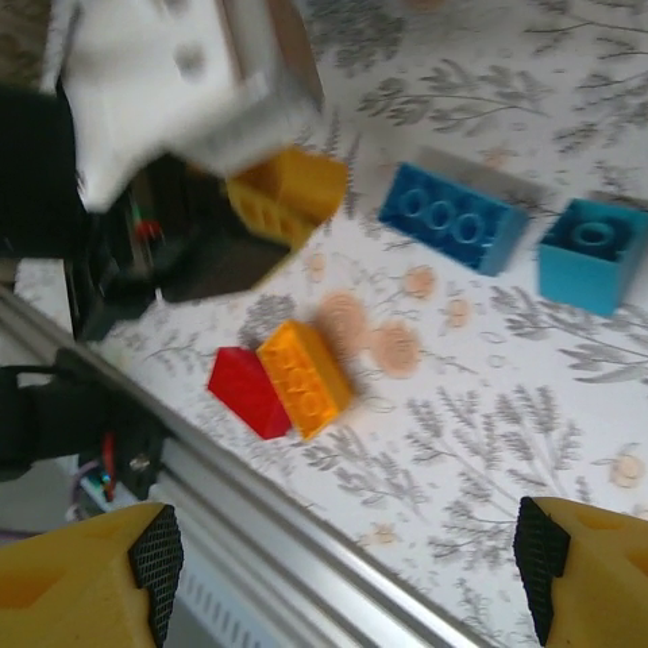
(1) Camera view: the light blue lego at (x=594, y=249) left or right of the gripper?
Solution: right
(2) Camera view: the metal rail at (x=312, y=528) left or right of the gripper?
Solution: left
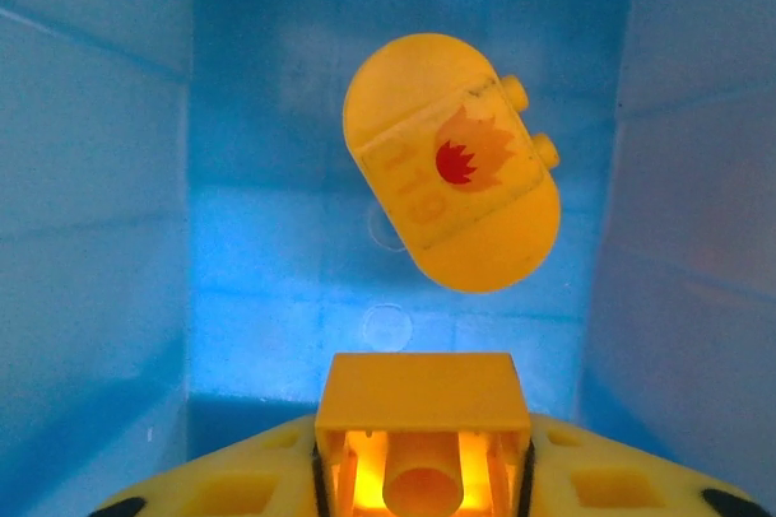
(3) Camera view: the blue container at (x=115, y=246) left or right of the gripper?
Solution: left
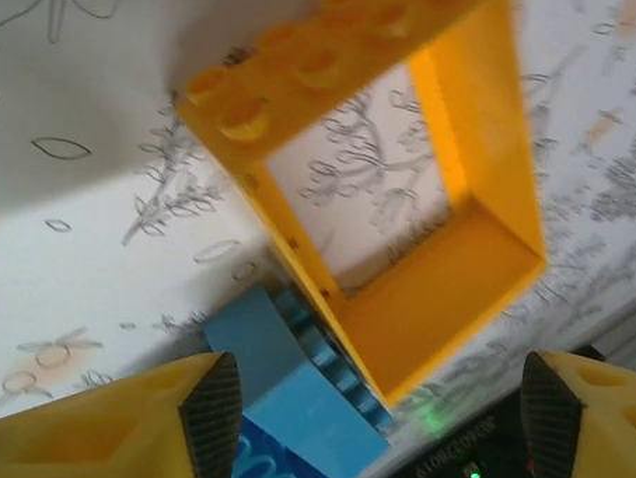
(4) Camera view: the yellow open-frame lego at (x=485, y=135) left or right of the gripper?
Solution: right
